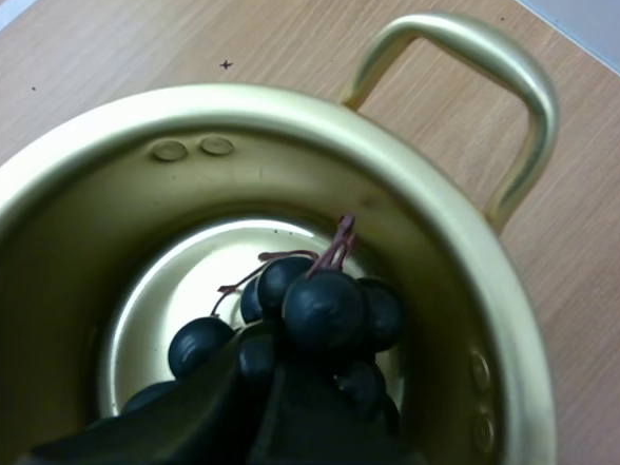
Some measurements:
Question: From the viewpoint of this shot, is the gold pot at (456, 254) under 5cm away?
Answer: No.

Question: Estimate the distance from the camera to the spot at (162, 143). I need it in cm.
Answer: 11.5cm.

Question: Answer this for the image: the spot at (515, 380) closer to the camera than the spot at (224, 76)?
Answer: Yes.

